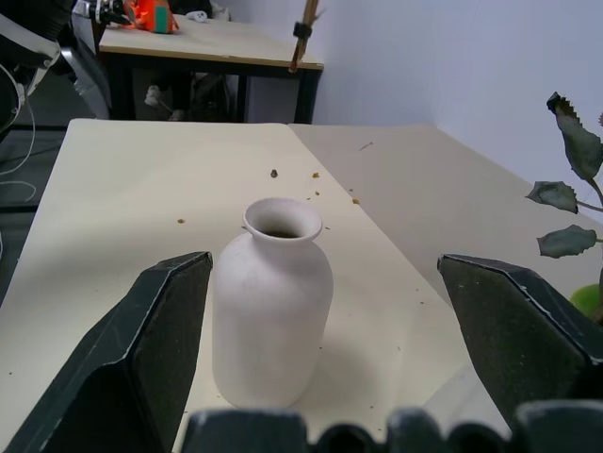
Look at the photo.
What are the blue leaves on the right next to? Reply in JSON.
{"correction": "The leaves on the right are green, not blue.", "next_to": "the right gripper finger"}

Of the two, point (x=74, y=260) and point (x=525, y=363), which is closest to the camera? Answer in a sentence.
Weighing point (x=74, y=260) against point (x=525, y=363) for camera distance, the nearer is point (x=525, y=363).

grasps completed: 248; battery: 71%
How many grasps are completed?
248 grasps have been completed.

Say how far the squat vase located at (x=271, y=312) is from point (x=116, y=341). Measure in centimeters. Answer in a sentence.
The distance separating the squat vase located at (x=271, y=312) and point (x=116, y=341) is roughly 15.3 cm.

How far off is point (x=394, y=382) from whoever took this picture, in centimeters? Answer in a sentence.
Measured from the camera, point (x=394, y=382) is 30.0 cm away.

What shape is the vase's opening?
The vase's opening is round.

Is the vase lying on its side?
No, it's standing upright.

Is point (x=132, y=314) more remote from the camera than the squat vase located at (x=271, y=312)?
No

